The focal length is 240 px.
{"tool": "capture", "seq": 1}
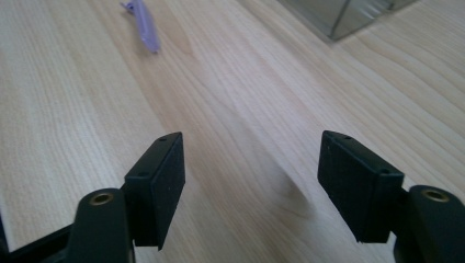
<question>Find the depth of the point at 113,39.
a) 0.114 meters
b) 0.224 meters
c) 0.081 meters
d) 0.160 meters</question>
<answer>d)</answer>
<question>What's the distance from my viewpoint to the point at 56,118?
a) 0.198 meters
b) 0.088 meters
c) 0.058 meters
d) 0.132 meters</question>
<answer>d)</answer>
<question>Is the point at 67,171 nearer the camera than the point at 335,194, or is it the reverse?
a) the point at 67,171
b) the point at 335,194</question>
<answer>b)</answer>
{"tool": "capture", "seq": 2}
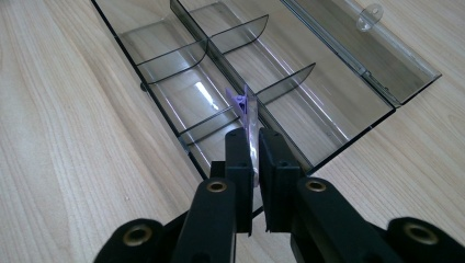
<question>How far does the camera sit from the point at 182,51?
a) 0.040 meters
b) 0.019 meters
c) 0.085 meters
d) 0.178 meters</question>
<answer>d)</answer>
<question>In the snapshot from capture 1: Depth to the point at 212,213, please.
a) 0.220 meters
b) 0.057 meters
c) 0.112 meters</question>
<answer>c)</answer>
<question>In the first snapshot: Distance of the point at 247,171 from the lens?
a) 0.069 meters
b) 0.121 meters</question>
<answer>b)</answer>
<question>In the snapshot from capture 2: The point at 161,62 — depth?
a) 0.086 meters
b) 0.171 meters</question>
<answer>b)</answer>
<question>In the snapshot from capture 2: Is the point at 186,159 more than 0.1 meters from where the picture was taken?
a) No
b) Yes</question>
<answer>b)</answer>
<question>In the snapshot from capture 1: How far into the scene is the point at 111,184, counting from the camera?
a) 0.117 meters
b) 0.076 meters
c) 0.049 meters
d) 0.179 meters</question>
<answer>a)</answer>
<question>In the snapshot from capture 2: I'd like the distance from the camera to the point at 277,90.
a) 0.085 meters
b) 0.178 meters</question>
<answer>b)</answer>
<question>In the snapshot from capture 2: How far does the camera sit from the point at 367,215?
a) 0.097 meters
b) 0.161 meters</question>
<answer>b)</answer>
